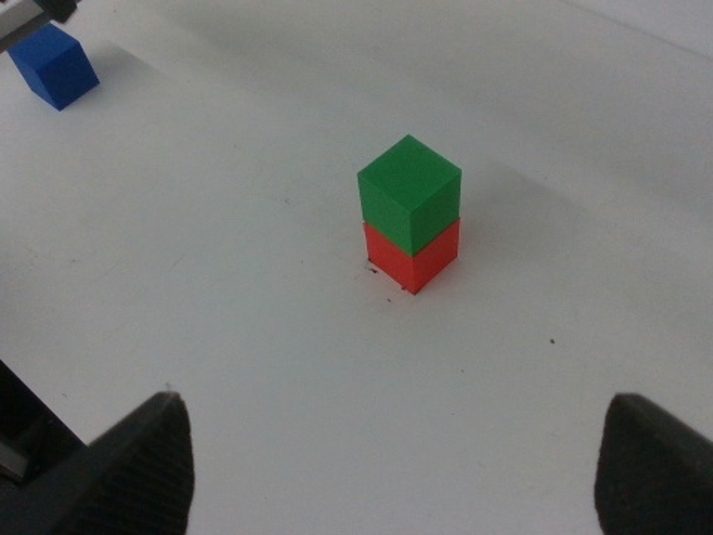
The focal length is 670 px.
Q: what's the real distance the point at x=498, y=292 to the point at x=444, y=339
A rough figure will do.
A: Around 0.06 meters
Q: Tell me how far into the scene the point at x=61, y=55 sits, measured from the camera. A rough figure will do.
A: Around 0.63 meters
Q: Can you tell how far the point at x=447, y=272 is from the camera? A rough figure will do.
A: Around 0.51 meters
Q: Between the point at x=190, y=61 and the point at x=181, y=147, what's the distance? A rough figure will do.
A: Around 0.11 meters
Q: how far between the point at x=225, y=440 and the point at x=61, y=55
A rough figure will do.
A: Around 0.40 meters
Q: Estimate how far from the lens the point at x=225, y=440 is. A rough figure will do.
A: Around 0.46 meters
Q: depth from camera for the point at x=498, y=292
A rough figure will do.
A: Around 0.50 meters
Q: From the viewpoint of this shot, is the point at x=181, y=147 under 1 meter away?
A: Yep
